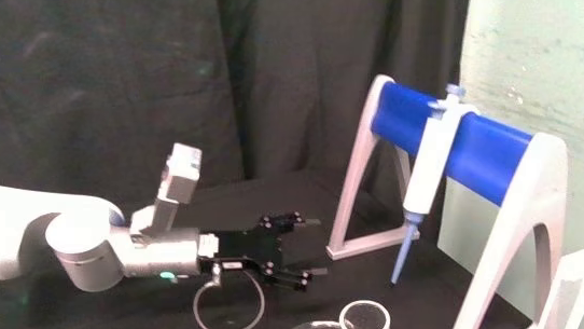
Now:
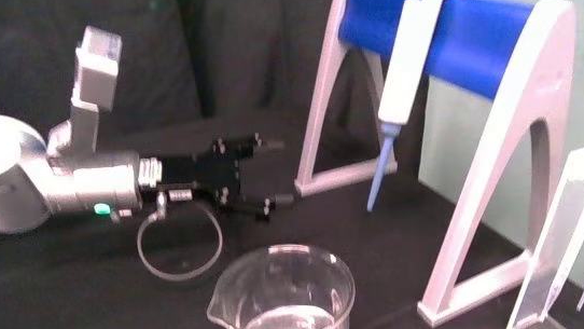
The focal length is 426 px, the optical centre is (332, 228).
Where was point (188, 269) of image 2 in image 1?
[233, 328]
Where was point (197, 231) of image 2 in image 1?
[240, 290]
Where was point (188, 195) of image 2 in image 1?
[238, 266]
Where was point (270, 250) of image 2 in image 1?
[312, 325]
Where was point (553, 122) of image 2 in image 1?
[552, 225]
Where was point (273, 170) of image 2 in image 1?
[307, 235]
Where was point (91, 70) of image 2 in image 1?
[178, 177]
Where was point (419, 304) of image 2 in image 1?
out of view
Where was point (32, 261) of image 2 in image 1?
[101, 312]
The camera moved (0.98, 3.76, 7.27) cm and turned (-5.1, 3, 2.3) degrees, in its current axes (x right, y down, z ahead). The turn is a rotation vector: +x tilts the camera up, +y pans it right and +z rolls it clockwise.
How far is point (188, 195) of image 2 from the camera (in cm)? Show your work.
Same point in image 1: (238, 266)
Lens distortion: small
Corrected for the turn = (238, 266) rotated by (5.1, -3, -2.3) degrees = (216, 232)
Shift in y = 232 - 195 = 37 px
Pixels from centre = 232 - 228 = 4 px
Depth = (focal length * move down - pixels from centre * move ahead) / shift = (426 * 3.76 - 4 * 7.27) / 37 = (1601.76 - 29.08) / 37 = 1572.68 / 37 = 42.5 cm
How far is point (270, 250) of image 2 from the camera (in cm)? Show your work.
Same point in image 1: (312, 325)
Lens distortion: small
Corrected for the turn = (312, 325) rotated by (5.1, -3, -2.3) degrees = (293, 287)
Shift in y = 287 - 250 = 37 px
Pixels from centre = 287 - 228 = 59 px
Depth = (focal length * move down - pixels from centre * move ahead) / shift = (426 * 3.76 - 59 * 7.27) / 37 = (1601.76 - 428.93) / 37 = 1172.83 / 37 = 31.7 cm
